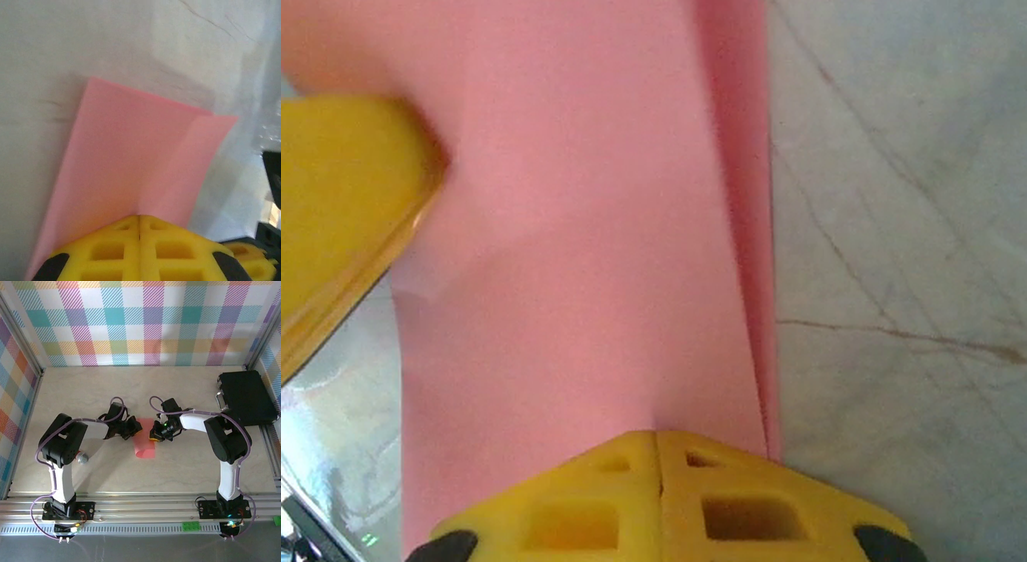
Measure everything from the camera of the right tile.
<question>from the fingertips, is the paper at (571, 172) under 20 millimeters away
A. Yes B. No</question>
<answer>B. No</answer>
